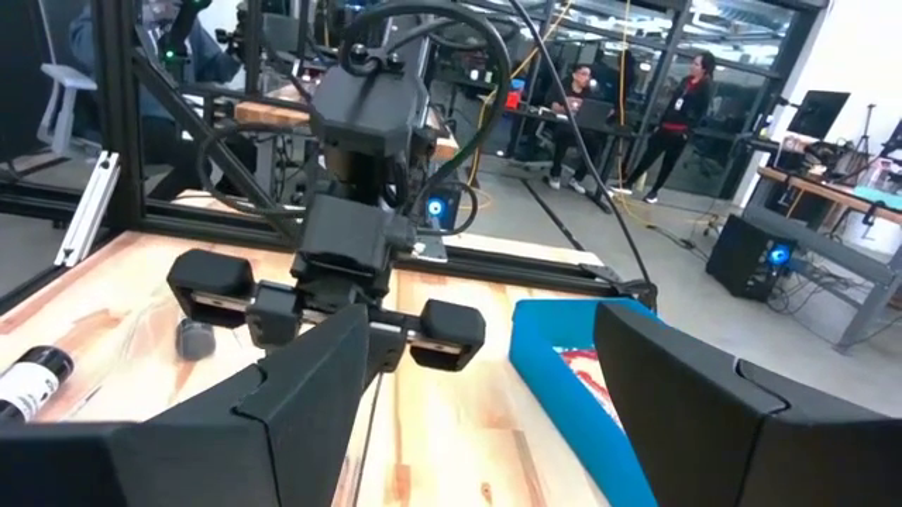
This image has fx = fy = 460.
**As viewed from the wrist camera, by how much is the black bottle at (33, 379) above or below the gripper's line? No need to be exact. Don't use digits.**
Down fifteen centimetres

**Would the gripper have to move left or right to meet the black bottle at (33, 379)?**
Left

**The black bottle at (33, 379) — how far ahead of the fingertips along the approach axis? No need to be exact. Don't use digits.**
Eighteen centimetres

